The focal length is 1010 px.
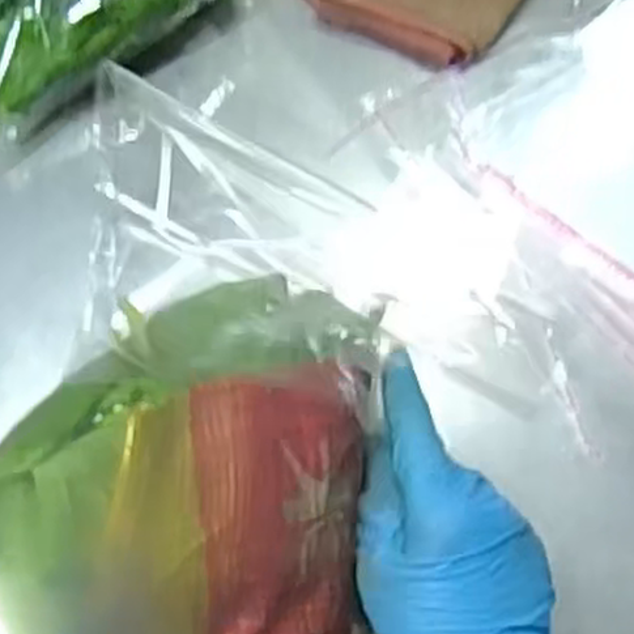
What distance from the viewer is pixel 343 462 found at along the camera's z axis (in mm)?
409

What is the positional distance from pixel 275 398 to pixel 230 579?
0.070 m

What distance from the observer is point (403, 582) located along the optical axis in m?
0.391

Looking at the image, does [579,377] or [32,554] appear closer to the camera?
[32,554]

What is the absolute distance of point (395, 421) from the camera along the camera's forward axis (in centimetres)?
42.5

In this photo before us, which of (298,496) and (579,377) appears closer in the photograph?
(298,496)

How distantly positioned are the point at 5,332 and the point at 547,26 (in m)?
0.345

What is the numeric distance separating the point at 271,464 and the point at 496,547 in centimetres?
9.4

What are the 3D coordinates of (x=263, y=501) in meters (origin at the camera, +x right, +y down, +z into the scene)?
(-0.020, 0.068, 0.369)

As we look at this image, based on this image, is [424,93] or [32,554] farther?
[424,93]

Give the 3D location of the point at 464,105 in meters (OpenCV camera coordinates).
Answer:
(0.081, -0.116, 0.571)

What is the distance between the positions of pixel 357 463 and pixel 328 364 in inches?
1.70

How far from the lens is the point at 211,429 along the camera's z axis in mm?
358

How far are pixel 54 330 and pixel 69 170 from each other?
100 millimetres

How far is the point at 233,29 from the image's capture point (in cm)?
60.9

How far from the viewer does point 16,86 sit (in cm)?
55.1

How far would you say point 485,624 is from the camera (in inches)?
15.00

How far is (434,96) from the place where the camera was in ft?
1.886

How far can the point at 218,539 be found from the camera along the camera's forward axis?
355mm

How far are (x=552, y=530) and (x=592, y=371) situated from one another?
0.270 feet

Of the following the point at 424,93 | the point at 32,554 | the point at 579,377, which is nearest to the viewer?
the point at 32,554

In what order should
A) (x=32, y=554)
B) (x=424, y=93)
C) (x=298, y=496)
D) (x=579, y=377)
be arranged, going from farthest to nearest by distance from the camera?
(x=424, y=93) > (x=579, y=377) > (x=298, y=496) > (x=32, y=554)

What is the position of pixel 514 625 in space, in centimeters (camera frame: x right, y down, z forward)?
(7.5, 11.8, 38.3)
